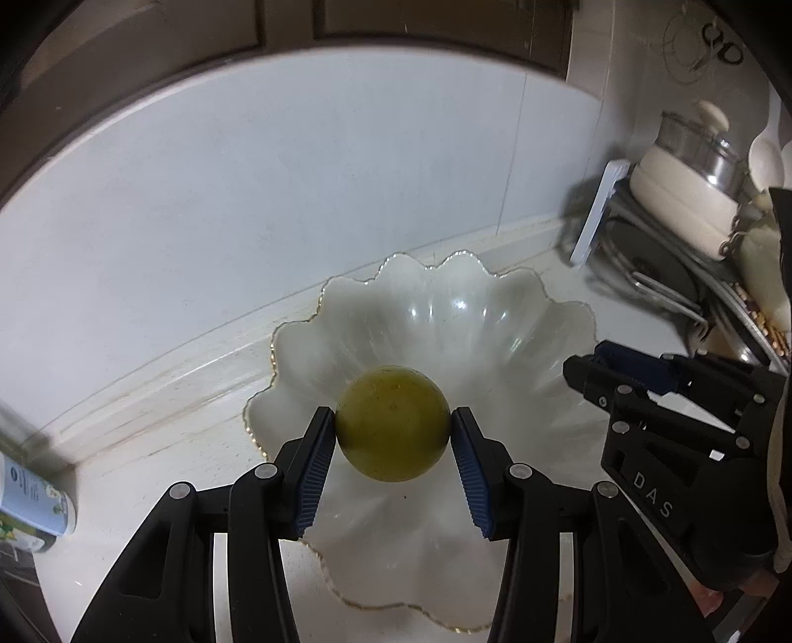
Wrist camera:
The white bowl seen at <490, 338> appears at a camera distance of twenty-eight centimetres.
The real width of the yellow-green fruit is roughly four centimetres.
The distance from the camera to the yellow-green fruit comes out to ten centimetres.
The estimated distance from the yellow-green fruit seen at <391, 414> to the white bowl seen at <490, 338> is twenty centimetres.
